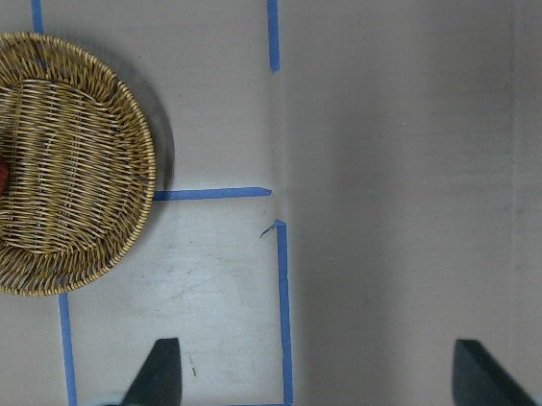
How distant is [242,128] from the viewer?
450mm

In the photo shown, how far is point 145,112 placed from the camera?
45.0cm

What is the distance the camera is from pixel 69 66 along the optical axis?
42.3cm

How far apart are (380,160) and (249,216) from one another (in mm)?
145

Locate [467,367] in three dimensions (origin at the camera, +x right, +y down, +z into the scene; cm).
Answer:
(6.0, 5.0, 13.4)

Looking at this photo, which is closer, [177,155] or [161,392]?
[161,392]

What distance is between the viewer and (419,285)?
46.2cm

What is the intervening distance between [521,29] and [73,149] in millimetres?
461

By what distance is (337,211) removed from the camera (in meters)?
0.456

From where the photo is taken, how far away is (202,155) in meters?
0.453

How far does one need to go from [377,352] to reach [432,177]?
193 mm

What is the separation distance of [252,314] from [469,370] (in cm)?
35.0

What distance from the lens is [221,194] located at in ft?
1.496

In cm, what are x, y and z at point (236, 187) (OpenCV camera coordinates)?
(-3.5, -1.6, 45.6)

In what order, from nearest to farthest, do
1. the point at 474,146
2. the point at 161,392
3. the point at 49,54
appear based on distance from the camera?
the point at 161,392
the point at 49,54
the point at 474,146

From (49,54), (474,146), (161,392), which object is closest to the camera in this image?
(161,392)

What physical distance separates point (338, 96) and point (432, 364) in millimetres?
298

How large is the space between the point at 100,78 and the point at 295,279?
0.275 meters

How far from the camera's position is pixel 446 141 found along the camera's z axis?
1.470 feet

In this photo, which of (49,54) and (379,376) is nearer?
(49,54)

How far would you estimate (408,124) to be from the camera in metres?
0.447

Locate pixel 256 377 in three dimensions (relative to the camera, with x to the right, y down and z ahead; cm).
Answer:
(-1.6, 18.7, 47.4)
